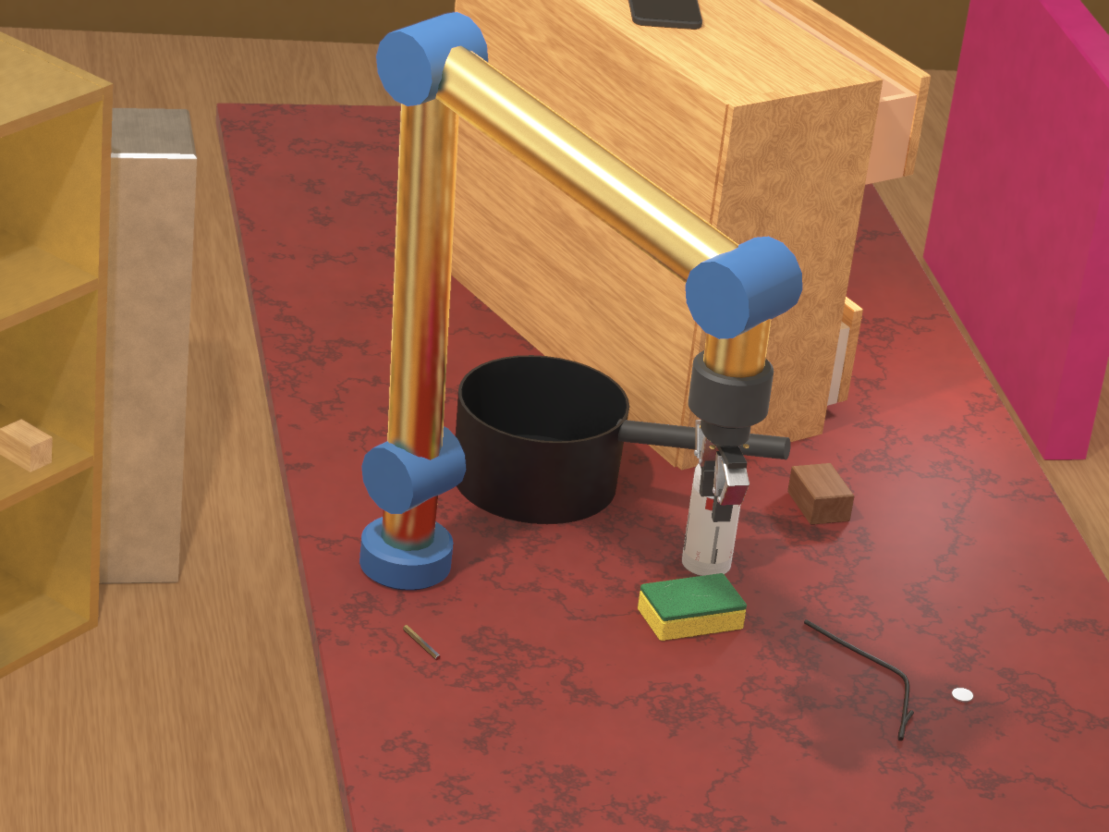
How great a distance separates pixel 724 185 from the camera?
2848 millimetres

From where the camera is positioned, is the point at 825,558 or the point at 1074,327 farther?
the point at 1074,327

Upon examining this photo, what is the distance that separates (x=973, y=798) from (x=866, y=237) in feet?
3.534

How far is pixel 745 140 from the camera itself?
2.834 m

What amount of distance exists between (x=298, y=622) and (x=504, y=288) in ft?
2.865

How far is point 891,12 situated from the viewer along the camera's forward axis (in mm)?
5701

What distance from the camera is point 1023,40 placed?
180.54 inches

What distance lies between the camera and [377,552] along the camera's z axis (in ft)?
9.060

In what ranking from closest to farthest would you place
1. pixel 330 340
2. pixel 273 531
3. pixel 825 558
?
pixel 825 558 < pixel 330 340 < pixel 273 531

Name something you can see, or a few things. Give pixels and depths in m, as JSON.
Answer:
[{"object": "pot", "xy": [555, 414], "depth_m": 3.018}, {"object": "sponge", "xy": [691, 606], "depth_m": 2.746}]

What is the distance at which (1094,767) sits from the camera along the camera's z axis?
264.1 cm

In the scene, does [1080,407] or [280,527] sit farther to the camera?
[1080,407]

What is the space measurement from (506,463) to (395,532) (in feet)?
0.525

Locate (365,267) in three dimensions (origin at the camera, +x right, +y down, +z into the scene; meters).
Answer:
(-0.212, -0.166, 3.318)

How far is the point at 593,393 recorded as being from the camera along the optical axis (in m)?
2.986

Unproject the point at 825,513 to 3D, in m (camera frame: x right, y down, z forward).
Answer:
(0.270, 0.097, 2.941)

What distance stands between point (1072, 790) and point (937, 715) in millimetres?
146

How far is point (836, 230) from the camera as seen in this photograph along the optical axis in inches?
116.72
